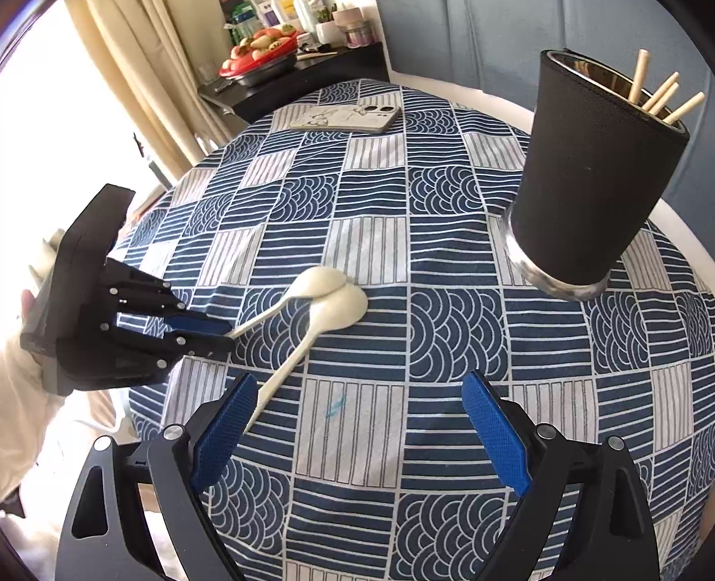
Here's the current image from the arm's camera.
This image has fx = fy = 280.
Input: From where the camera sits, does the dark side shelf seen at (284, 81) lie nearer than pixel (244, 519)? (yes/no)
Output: no
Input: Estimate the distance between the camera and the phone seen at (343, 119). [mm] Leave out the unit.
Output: 354
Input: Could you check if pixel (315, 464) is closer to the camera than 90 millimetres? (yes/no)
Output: no
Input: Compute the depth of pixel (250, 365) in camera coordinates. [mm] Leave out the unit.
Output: 210
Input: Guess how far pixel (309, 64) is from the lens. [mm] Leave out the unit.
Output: 415
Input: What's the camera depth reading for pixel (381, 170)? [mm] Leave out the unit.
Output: 291
